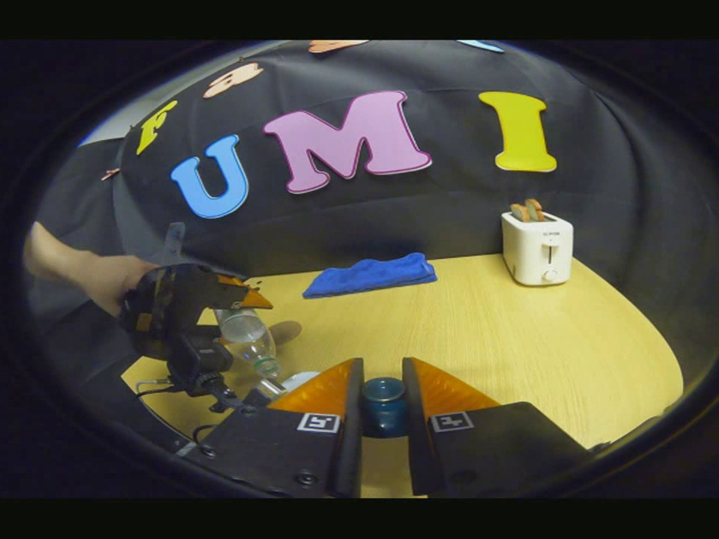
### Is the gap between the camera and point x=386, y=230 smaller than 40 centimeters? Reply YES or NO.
NO

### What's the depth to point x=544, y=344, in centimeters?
27.6

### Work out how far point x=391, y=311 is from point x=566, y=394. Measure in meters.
0.399

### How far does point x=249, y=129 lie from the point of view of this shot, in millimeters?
548

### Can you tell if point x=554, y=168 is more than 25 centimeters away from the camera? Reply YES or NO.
YES

